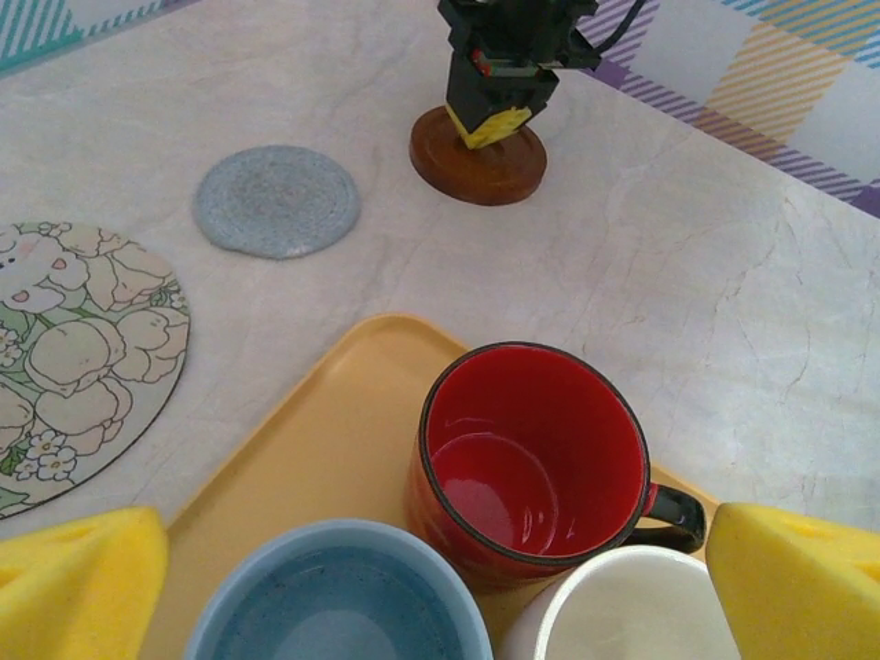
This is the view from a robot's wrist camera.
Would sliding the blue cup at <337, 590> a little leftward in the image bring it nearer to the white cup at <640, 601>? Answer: no
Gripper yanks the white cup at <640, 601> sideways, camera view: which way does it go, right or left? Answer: left
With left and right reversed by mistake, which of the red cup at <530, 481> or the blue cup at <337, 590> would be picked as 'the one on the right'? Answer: the blue cup
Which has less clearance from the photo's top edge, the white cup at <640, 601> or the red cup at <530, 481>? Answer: the red cup
